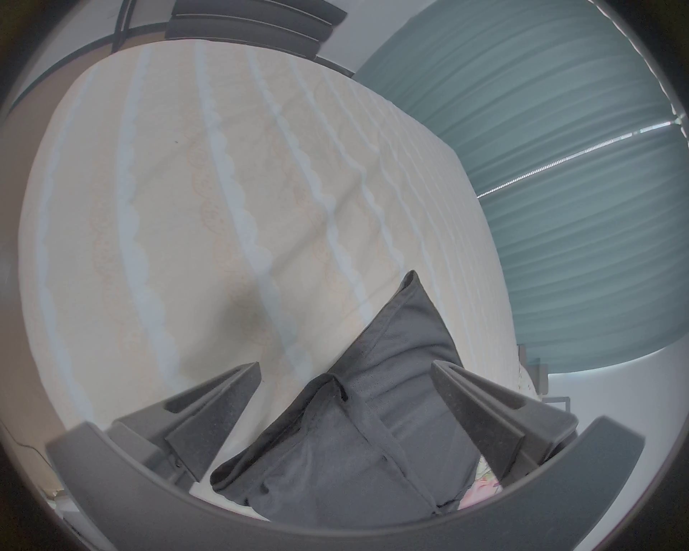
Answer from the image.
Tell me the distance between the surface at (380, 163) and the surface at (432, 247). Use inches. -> It's about 6.4 inches.
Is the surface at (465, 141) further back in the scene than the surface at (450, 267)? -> yes
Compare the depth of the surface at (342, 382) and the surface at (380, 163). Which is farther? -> The surface at (380, 163) is the farther one.
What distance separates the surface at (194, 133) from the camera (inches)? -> Maybe 4.1 inches.
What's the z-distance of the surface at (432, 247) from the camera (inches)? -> Around 11.6 inches.
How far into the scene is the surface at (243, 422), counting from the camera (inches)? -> Roughly 3.6 inches.
